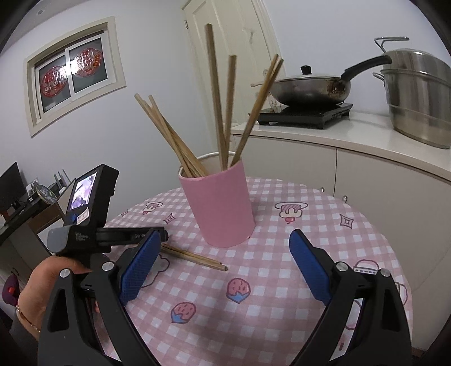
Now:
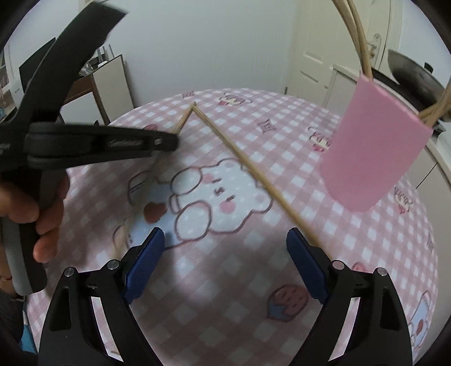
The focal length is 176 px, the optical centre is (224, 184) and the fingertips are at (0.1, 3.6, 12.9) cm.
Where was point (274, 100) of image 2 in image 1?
[177, 195]
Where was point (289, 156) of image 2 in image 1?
[181, 233]
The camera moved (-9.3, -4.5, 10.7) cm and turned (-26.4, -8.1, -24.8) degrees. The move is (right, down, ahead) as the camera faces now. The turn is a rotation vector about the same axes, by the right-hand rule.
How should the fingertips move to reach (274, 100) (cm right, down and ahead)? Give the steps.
In image 1: (177, 195)
Lens distortion: too large to triangulate
Depth by eye: about 23.9 cm
Right of the camera: about 7.6 cm
Down from the camera: about -12.8 cm
Offset = (right, down, depth) - fingertips = (7.6, -12.8, 23.9) - (0.1, 3.6, 12.9) = (7.5, -16.4, 11.0) cm
Between the fingers? no
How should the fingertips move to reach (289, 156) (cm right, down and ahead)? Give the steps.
In image 1: (181, 233)
Lens distortion: too large to triangulate
Depth by eye: about 16.1 cm
Right of the camera: about 6.3 cm
Down from the camera: about -2.7 cm
Offset = (right, down, depth) - fingertips = (6.3, -2.7, 16.1) - (0.1, 3.6, 12.9) = (6.2, -6.3, 3.2) cm
Between the fingers? no
